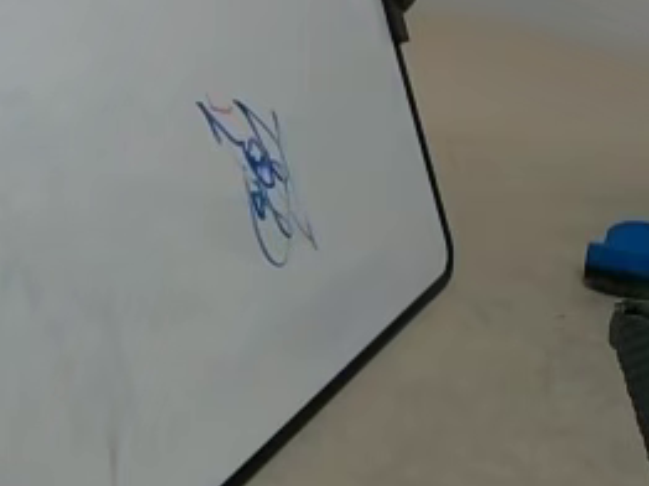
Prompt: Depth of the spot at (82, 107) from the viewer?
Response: 21.3 cm, roughly.

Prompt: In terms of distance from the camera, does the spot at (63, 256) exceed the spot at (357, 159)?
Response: no

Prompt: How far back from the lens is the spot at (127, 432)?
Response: I'd estimate 21.3 cm.

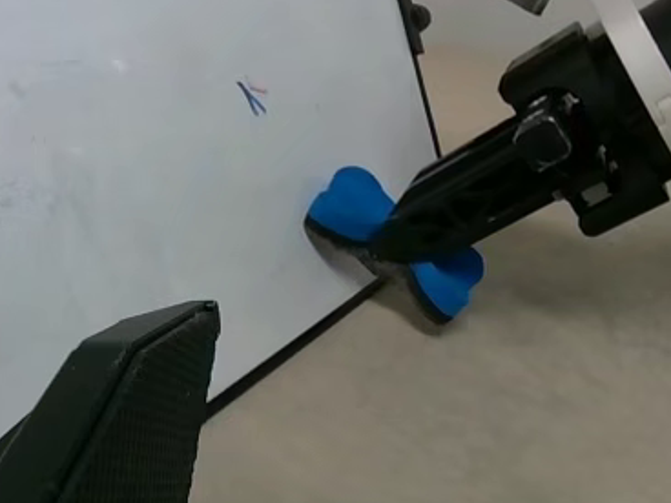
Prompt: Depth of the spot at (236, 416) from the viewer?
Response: 22.1 cm, roughly.

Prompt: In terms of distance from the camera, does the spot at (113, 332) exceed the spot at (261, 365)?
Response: no

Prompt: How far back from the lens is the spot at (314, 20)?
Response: I'd estimate 27.3 cm.

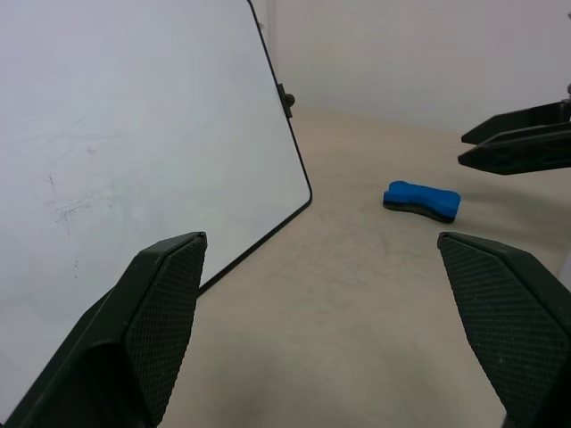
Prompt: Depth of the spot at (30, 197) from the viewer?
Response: 15.6 cm, roughly.

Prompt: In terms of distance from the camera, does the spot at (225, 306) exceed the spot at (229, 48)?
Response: no

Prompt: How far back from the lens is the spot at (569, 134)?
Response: I'd estimate 23.6 cm.

